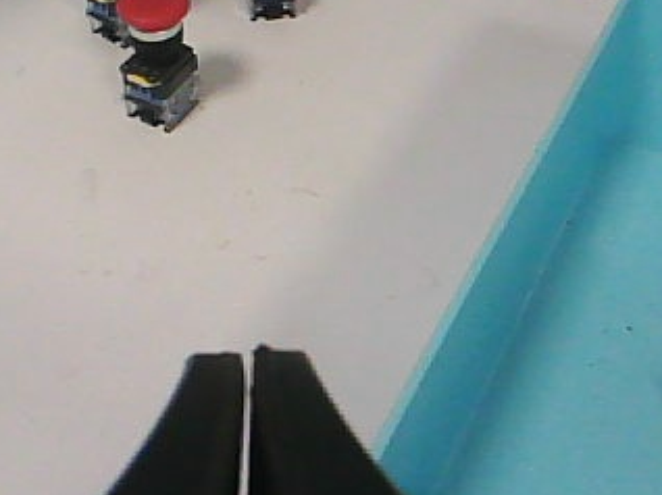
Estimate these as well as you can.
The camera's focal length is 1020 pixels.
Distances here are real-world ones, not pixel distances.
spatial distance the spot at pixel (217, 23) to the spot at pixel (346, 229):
19.0 centimetres
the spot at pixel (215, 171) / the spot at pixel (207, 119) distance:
4.3 centimetres
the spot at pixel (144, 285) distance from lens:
50.0 centimetres
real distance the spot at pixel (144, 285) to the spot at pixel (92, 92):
15.0 centimetres
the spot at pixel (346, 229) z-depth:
53.1 centimetres
